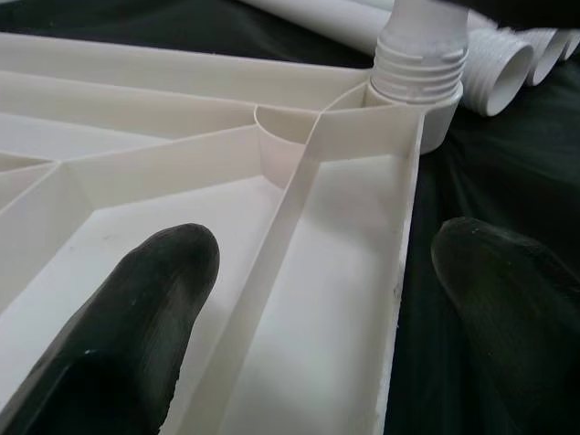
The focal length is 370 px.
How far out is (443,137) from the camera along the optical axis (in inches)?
7.95

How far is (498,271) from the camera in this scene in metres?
0.073

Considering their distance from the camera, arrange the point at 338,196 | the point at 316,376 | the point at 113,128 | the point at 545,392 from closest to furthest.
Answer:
the point at 545,392 < the point at 316,376 < the point at 338,196 < the point at 113,128

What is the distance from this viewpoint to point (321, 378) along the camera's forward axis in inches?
4.74

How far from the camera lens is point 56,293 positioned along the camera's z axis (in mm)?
148

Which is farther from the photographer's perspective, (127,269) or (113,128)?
(113,128)

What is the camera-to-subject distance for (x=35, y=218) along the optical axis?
158 millimetres

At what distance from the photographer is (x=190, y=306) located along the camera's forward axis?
8.2cm

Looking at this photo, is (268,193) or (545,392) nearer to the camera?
(545,392)

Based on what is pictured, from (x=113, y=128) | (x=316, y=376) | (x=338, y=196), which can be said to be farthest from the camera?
(x=113, y=128)

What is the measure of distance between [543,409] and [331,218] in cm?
11.6

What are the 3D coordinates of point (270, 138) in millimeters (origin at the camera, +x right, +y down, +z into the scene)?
(-9, -39, 184)

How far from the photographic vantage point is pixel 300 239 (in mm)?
165

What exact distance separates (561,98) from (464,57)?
0.096 m

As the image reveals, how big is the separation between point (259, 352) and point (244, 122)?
124 mm

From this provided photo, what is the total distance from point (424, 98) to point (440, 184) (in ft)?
0.141

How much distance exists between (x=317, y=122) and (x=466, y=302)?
12.1cm

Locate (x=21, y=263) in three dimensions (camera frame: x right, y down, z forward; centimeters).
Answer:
(-11.0, 1.9, 15.2)

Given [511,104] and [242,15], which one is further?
[242,15]

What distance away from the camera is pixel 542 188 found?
0.559 feet

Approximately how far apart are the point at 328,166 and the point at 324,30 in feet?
0.618

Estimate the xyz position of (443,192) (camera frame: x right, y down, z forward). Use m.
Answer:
(0.073, -0.012, 0.176)

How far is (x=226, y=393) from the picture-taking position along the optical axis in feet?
0.381
